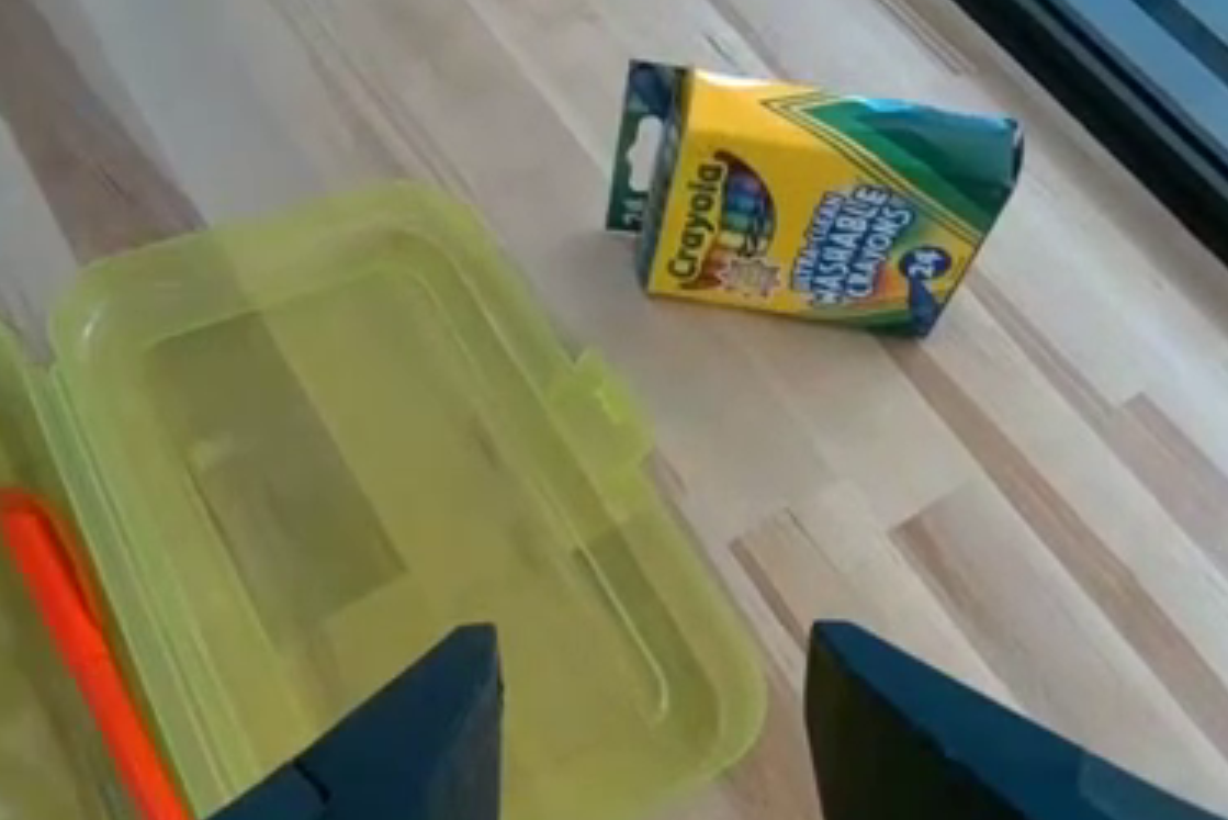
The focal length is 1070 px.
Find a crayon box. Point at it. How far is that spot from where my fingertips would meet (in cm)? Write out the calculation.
Where the fingertips would meet: at (673, 665), depth ≈ 10.9 cm
Crayon box: at (808, 205), depth ≈ 32.2 cm
Ahead = object depth − fingertip depth = 32.2 − 10.9 = 21.3 cm
Right of the fingertips ≈ 6.1 cm
Down from the fingertips ≈ -10.2 cm
Distance = √(ahead² + right² + down²) = √(21.3² + 6.1² + (-10.2)²) = 24.4 cm
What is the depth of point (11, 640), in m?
0.30
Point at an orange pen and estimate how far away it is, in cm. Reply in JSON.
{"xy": [27, 518], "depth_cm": 31.0}
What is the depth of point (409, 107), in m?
0.40
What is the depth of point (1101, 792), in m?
0.07
